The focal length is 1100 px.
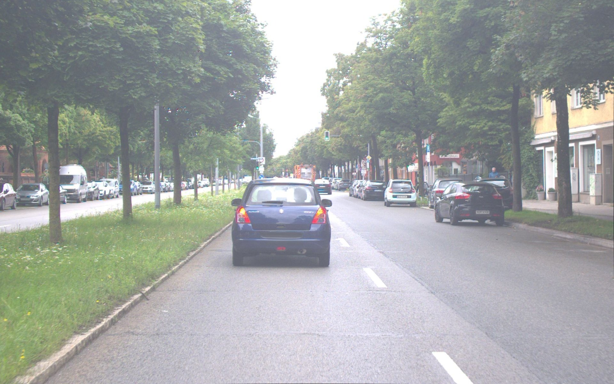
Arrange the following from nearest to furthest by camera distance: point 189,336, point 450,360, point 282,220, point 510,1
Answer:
point 450,360, point 189,336, point 282,220, point 510,1

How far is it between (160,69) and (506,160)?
194 ft

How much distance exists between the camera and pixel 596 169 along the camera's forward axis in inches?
2028

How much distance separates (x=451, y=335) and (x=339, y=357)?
175 cm

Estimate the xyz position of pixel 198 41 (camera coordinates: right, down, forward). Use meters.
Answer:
(-1.92, -2.62, 19.73)

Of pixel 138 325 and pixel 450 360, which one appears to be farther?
pixel 138 325

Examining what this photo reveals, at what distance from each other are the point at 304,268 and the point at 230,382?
9.65m

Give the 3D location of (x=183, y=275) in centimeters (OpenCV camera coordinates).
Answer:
(-184, 130, 1655)

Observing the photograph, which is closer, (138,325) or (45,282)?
(138,325)

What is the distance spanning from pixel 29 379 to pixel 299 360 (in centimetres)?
236

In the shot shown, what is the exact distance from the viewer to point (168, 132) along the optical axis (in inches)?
1743

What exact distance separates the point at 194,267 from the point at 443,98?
5658 centimetres

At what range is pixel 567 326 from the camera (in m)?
11.2

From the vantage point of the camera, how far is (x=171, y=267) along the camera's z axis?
1485cm

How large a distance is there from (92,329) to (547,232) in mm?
21698

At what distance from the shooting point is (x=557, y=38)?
84.0 ft

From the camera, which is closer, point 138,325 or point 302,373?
point 302,373

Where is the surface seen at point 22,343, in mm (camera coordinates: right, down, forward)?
(-2090, 1145, 8119)

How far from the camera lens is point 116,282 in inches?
492

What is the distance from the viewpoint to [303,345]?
32.6ft

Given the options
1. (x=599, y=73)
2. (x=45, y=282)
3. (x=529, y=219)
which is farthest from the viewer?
(x=529, y=219)

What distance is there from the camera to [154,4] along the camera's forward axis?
1931 centimetres

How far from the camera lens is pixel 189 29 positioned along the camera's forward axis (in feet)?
64.4
